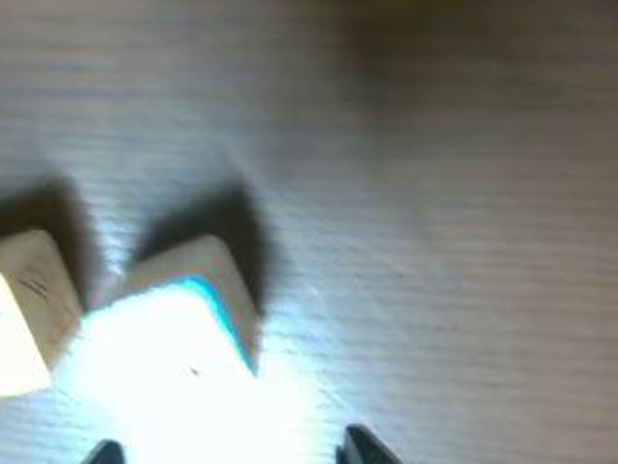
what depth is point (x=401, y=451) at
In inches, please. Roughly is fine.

Roughly 7 inches.

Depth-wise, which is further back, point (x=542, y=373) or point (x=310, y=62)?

Point (x=542, y=373).

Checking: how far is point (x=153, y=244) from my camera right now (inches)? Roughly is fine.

Roughly 6 inches.

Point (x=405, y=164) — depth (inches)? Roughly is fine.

Roughly 6 inches.

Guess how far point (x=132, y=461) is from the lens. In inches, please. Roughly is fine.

Roughly 7 inches.

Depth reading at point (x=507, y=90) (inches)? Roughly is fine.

Roughly 6 inches.

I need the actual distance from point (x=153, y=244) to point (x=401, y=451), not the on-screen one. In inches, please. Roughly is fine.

Roughly 4 inches.

